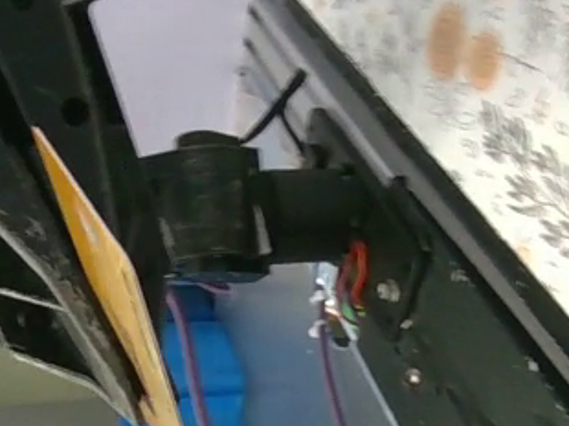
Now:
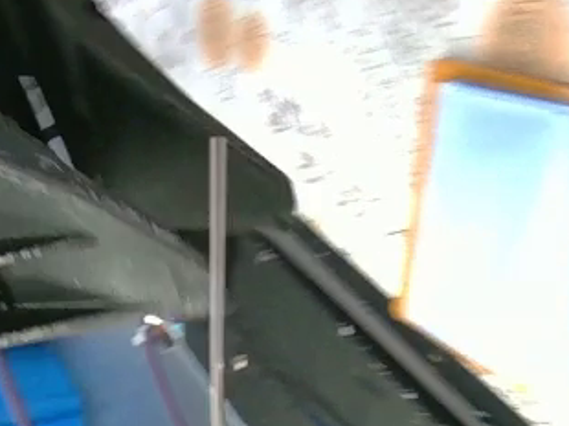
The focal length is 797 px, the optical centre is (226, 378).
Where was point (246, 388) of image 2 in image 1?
[414, 402]
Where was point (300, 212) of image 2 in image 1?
[501, 238]
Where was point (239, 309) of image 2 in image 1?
[421, 322]
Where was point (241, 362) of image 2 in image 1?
[414, 376]
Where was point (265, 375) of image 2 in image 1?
[436, 393]
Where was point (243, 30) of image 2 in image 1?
[475, 47]
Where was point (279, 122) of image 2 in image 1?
[494, 145]
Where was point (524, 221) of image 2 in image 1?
out of view
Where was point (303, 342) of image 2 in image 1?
[484, 368]
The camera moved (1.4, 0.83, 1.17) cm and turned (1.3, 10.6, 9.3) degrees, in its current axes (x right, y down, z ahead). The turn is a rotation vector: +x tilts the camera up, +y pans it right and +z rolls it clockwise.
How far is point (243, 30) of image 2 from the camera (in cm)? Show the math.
In image 1: (475, 47)
Lens distortion: small
Corrected for the turn = (475, 47) rotated by (-1.3, -10.6, -9.3) degrees = (267, 56)
Parallax in y = 56 - 30 = 26 px
Pixels from centre = 56 - 378 = -322 px
Depth = (focal length * move down - pixels from centre * move ahead) / parallax = (797 * 0.83 - (-322) * 1.17) / 26 = (661.51 - (-376.74)) / 26 = 1038.25 / 26 = 39.9 cm
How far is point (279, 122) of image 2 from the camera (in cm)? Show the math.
In image 1: (494, 145)
Lens distortion: small
Corrected for the turn = (494, 145) rotated by (-1.3, -10.6, -9.3) degrees = (300, 146)
Parallax in y = 146 - 122 = 24 px
Pixels from centre = 146 - 378 = -232 px
Depth = (focal length * move down - pixels from centre * move ahead) / parallax = (797 * 0.83 - (-232) * 1.17) / 24 = (661.51 - (-271.44)) / 24 = 932.95 / 24 = 38.9 cm
